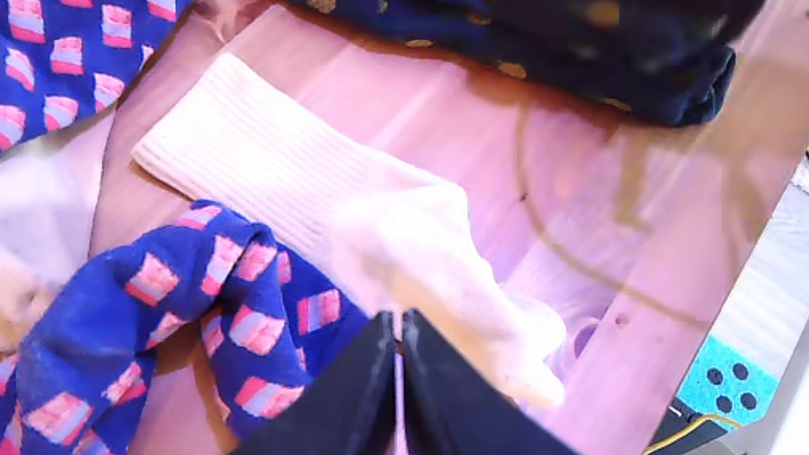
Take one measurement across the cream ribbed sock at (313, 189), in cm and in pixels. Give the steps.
Real span ≈ 20.6 cm
Endpoints: (174, 107), (564, 338)
Span in the image = √((564 - 174)² + (338 - 107)²) = 453 px
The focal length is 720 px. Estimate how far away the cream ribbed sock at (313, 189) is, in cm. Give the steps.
Depth = focal length × real span / span in the image = 720 × 20.6 / 453 = 32.7 cm
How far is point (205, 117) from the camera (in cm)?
34.6
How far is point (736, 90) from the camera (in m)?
0.403
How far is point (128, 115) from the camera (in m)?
0.351
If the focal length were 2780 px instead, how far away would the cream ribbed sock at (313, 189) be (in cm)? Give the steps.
Depth = focal length × real span / span in the image = 2780 × 20.6 / 453 = 126.4 cm
